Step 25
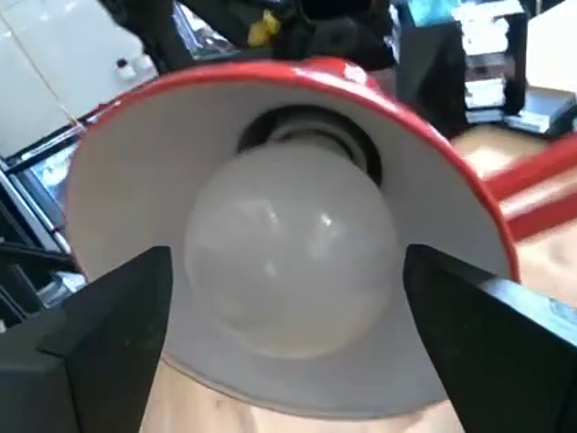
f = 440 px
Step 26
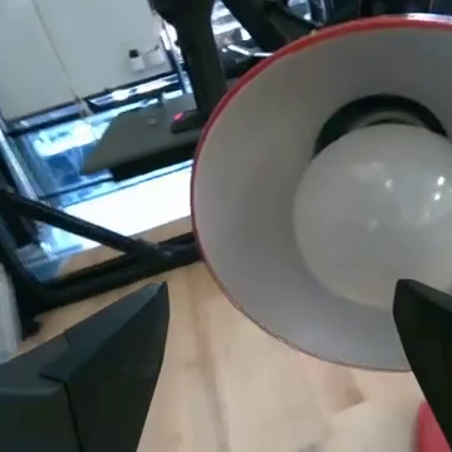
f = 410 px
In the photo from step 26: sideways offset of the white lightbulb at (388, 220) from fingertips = right by 0.03 m
